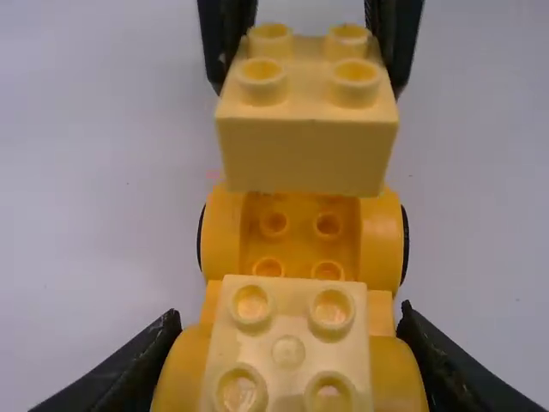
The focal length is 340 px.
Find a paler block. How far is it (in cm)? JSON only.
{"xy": [288, 343], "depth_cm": 6.5}
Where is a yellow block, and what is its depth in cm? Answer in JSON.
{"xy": [307, 113], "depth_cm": 6.1}
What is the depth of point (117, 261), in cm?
12.3
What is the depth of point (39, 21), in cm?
23.9
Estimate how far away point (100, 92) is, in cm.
18.6
